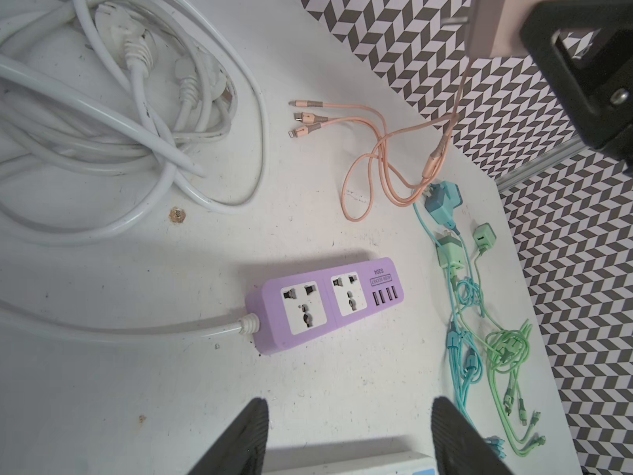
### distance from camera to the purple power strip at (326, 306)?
around 21.8 cm

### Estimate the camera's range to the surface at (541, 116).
around 61.0 cm

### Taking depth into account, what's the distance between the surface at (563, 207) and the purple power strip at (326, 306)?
around 81.9 cm

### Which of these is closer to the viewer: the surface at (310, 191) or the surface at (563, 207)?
the surface at (310, 191)

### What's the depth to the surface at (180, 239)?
around 20.6 cm

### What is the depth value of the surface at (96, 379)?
around 15.3 cm

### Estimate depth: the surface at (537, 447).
around 38.6 cm

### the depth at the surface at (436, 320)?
around 35.0 cm

